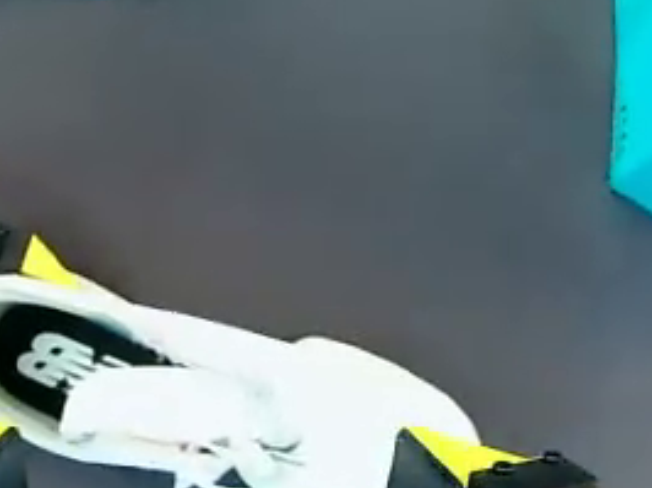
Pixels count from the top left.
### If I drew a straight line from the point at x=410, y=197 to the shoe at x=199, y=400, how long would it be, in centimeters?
19.5 centimeters

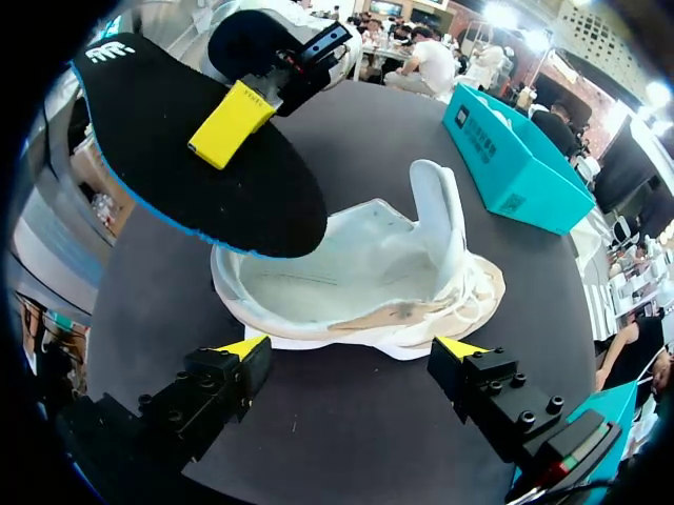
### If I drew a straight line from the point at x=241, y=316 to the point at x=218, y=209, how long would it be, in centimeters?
7.7 centimeters

